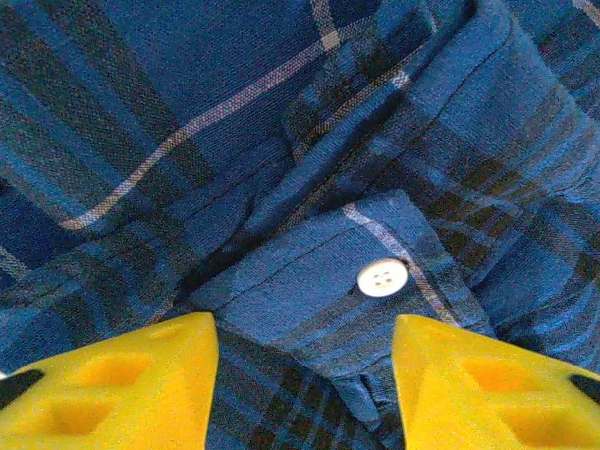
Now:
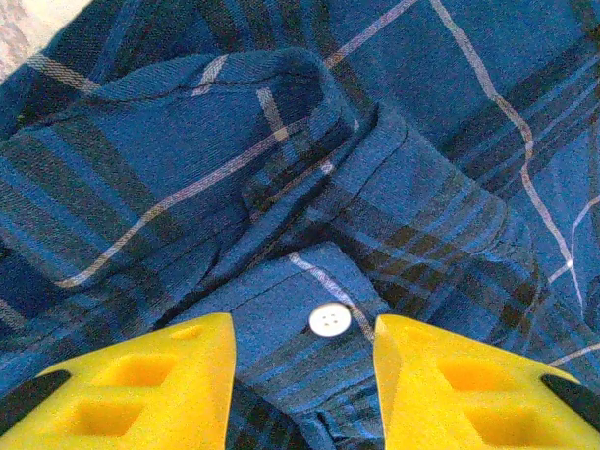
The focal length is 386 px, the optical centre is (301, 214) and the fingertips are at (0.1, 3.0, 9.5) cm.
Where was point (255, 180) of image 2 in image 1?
[300, 101]
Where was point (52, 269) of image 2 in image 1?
[52, 205]
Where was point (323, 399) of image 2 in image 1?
[369, 363]
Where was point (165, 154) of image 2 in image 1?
[185, 55]
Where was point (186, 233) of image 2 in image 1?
[214, 170]
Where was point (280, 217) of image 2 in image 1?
[332, 152]
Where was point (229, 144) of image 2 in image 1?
[266, 52]
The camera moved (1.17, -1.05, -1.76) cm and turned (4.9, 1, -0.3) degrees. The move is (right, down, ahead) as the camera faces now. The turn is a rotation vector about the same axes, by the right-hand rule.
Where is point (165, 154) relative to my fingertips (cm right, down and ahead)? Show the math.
In image 1: (185, 55)
Lens distortion: small
Corrected for the turn = (185, 55) rotated by (-4.9, -1, 0.3) degrees = (182, 91)
Shift in y = 91 - 154 = -63 px
Pixels from centre = 91 - 214 = -123 px
Depth = (focal length * move down - pixels from centre * move ahead) / shift = (386 * (-1.05) - (-123) * (-1.76)) / (-63) = (-405.3 - 216.48) / (-63) = -621.78 / (-63) = 9.9 cm
Right of the camera = (x - centre x) * depth / focal length = (165 - 301) * 9.9 / 386 = -3.5 cm
Down from the camera = (y - centre y) * depth / focal length = (154 - 214) * 9.9 / 386 = -1.5 cm
From the fingertips = (right, down, depth) - fingertips = (-3.5, -1.5, 9.9) - (0.1, 3.0, 9.5) = (-3.6, -4.5, 0.4) cm
Between the fingers? no
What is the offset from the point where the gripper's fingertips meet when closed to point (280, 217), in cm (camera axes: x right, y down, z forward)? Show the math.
In image 1: (332, 152)
Lens distortion: small
Corrected for the turn = (332, 152) rotated by (-4.9, -1, 0.3) degrees = (325, 186)
Shift in x = 325 - 280 = 45 px
Pixels from centre = 325 - 301 = 24 px
Depth = (focal length * move right - pixels from centre * move ahead) / shift = (386 * 1.17 - 24 * (-1.76)) / 45 = (451.62 - (-42.24)) / 45 = 493.86 / 45 = 11.0 cm
Right of the camera = (x - centre x) * depth / focal length = (280 - 301) * 11.0 / 386 = -0.6 cm
Down from the camera = (y - centre y) * depth / focal length = (217 - 214) * 11.0 / 386 = 0.1 cm
From the fingertips = (right, down, depth) - fingertips = (-0.6, 0.1, 11.0) - (0.1, 3.0, 9.5) = (-0.7, -2.9, 1.5) cm
Between the fingers? no
